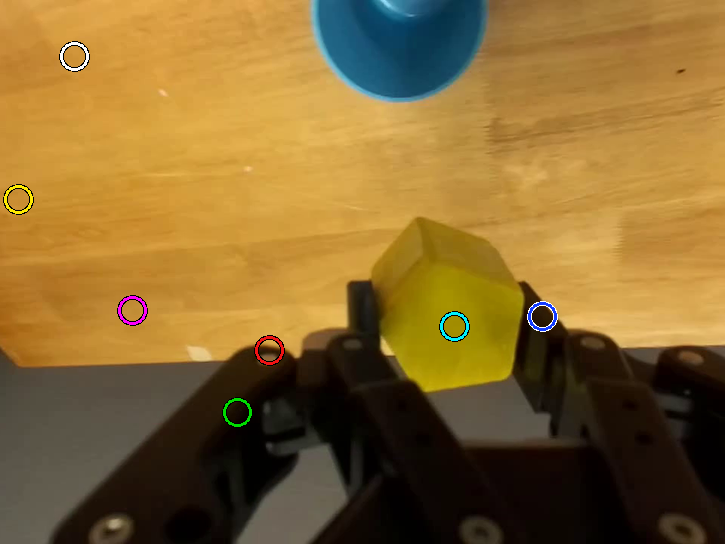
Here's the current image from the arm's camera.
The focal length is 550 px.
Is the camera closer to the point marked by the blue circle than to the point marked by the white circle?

yes

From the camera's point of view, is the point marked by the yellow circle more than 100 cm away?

no

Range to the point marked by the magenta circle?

58.0 cm

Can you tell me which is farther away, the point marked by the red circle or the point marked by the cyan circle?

the point marked by the cyan circle

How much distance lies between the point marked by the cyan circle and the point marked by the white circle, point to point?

38.0 cm

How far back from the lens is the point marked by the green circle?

9.9 cm

